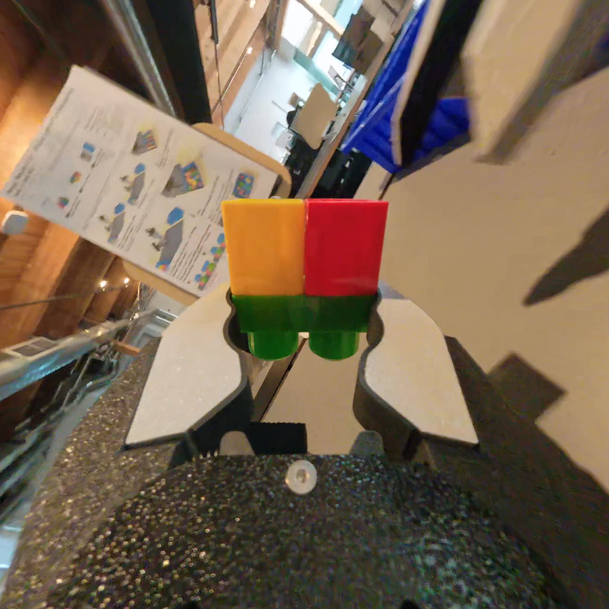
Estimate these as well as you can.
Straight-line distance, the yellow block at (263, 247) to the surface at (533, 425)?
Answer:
15.7 centimeters.
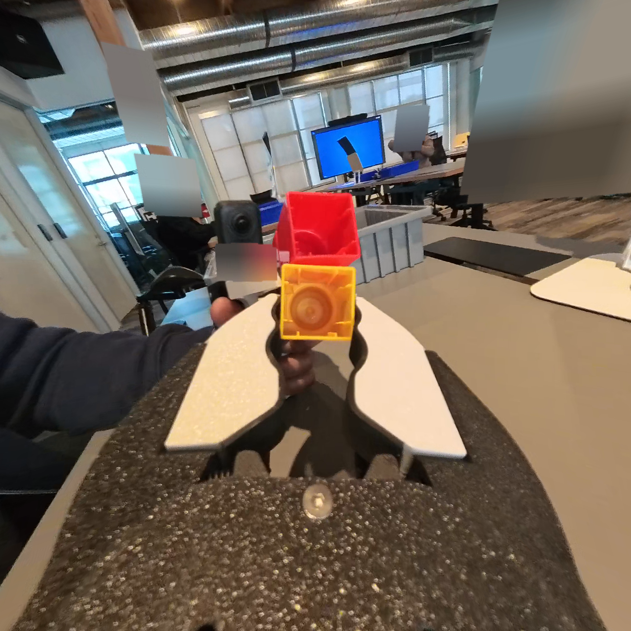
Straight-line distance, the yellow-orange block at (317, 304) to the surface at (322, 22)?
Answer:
557.5 centimeters.
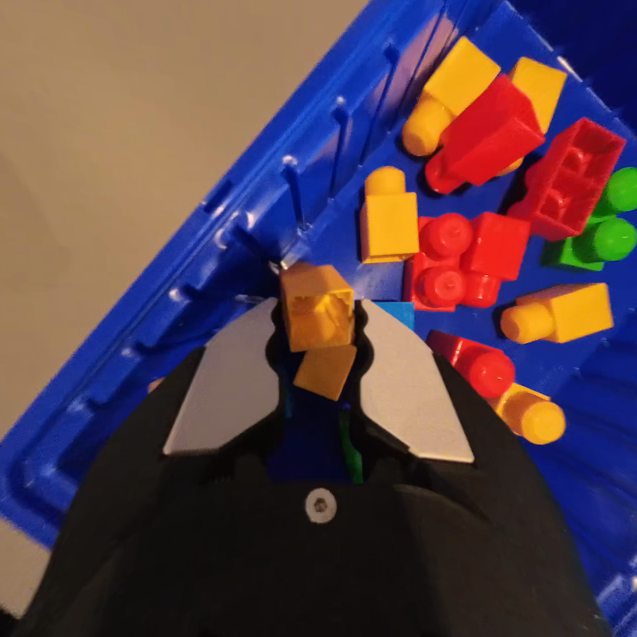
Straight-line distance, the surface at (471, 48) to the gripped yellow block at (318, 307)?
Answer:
18.7 centimeters.
